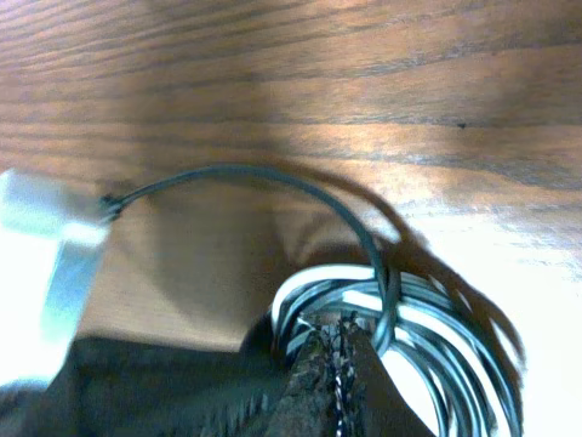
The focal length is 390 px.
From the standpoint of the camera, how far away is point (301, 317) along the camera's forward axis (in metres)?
0.167

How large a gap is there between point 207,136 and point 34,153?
0.485 ft

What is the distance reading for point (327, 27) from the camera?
152 mm

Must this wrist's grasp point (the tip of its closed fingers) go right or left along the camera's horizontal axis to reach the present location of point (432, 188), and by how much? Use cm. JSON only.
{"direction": "right", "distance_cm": 4.4}

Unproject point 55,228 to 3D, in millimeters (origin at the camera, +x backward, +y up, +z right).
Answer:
(-97, -2, -55)

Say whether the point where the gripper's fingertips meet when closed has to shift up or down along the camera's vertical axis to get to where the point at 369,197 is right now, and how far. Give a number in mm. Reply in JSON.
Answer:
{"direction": "up", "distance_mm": 43}

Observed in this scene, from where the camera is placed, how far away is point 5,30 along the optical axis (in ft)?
0.858

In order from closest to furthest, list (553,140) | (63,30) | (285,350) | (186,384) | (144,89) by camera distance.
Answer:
(553,140)
(186,384)
(285,350)
(144,89)
(63,30)

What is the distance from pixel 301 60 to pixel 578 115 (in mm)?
102

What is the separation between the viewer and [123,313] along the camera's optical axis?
250 millimetres

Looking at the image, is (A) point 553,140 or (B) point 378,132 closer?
(A) point 553,140

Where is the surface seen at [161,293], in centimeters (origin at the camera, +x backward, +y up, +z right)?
(-22.8, -4.2, -7.2)

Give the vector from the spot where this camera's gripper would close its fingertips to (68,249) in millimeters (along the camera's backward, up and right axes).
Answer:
(-6, 27, -62)

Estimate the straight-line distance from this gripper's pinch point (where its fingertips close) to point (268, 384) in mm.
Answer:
69

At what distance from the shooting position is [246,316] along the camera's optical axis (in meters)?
0.198

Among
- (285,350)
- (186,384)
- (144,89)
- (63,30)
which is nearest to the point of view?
(186,384)

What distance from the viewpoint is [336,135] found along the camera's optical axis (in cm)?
15.7

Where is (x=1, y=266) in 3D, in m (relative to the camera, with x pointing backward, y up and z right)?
(-0.090, -0.010, -0.062)

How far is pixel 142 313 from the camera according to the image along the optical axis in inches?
9.45

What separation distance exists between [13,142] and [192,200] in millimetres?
160

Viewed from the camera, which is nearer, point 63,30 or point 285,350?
point 285,350

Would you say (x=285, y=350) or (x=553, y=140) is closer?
(x=553, y=140)

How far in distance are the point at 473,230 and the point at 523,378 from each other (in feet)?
0.187

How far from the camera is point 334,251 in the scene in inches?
6.57

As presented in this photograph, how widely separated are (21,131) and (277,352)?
0.752 feet

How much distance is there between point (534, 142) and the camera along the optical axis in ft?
0.397

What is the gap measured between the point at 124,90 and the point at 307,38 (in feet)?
0.366
